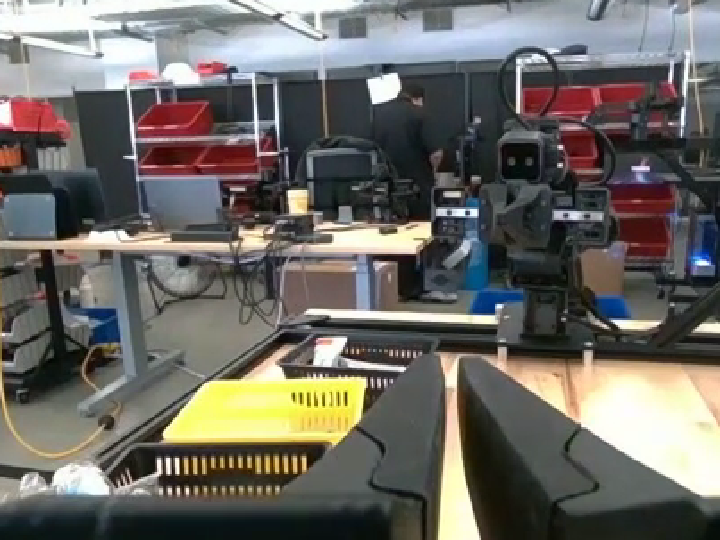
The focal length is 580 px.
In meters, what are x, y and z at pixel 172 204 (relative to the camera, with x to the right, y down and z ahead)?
(-0.818, -0.284, 2.612)

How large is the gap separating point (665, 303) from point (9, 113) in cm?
353.5

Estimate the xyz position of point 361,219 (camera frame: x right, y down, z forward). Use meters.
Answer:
(0.015, -0.249, 2.870)

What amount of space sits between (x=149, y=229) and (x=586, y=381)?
2313 mm

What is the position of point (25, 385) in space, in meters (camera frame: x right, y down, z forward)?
(-1.581, 0.550, 2.832)

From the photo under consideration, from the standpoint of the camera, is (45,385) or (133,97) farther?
(133,97)

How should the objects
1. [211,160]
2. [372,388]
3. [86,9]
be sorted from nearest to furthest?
[372,388], [211,160], [86,9]

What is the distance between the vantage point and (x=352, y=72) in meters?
4.727

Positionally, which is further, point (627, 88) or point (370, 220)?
point (627, 88)

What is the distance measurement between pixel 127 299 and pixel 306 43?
2841 millimetres

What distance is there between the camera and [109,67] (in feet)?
16.403

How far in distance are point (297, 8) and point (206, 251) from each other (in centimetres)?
307.5

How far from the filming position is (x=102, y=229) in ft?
8.508

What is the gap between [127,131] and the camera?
15.373 feet

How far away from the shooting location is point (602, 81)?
4.000 m

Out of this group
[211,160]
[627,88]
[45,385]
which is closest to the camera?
[45,385]

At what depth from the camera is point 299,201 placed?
8.649 ft

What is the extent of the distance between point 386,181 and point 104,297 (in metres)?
1.766

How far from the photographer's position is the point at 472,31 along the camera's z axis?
4555 millimetres

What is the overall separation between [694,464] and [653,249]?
11.753 feet

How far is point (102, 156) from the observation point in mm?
4740

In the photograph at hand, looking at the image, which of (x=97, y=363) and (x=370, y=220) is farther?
(x=97, y=363)

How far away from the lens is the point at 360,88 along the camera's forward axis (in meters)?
4.306
